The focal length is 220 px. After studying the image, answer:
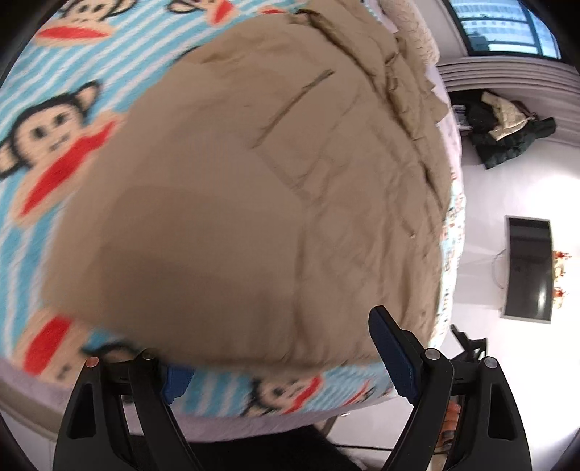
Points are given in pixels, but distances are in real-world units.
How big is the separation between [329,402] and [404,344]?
16.1 centimetres

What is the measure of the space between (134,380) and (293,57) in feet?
0.66

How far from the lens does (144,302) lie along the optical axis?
0.264 feet

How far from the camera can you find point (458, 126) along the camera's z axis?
1.28 meters

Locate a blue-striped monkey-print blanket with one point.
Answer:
(54, 73)

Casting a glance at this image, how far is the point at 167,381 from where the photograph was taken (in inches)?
2.28

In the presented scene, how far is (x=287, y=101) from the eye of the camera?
121 millimetres

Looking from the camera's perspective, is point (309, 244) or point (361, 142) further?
point (361, 142)

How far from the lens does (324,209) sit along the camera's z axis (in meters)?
0.14

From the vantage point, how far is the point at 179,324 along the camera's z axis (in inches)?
3.56

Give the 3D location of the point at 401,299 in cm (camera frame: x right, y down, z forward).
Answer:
(11.3, 5.4, 21.0)

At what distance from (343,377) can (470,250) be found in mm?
1640

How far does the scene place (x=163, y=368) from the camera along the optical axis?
0.206 ft

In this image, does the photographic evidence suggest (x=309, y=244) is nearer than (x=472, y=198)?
Yes

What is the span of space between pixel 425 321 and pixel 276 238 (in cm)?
38.9

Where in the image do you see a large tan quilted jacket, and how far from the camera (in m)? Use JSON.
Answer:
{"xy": [253, 203], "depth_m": 0.109}

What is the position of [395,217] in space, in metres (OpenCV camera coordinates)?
(0.101, -0.030, 0.202)

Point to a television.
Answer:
(531, 268)

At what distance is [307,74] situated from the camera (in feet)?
0.43

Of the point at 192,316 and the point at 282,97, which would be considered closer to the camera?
the point at 192,316
